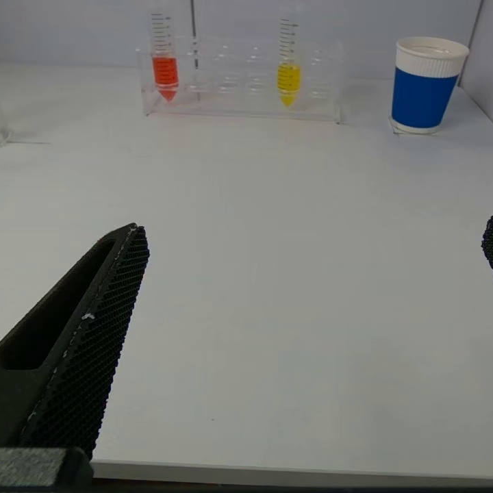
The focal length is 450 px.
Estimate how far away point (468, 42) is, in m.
0.64
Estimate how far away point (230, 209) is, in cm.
38.2
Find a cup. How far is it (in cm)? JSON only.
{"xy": [431, 57], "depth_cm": 45.4}
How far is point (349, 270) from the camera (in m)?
0.32
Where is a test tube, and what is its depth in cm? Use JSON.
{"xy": [163, 57], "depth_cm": 51.4}
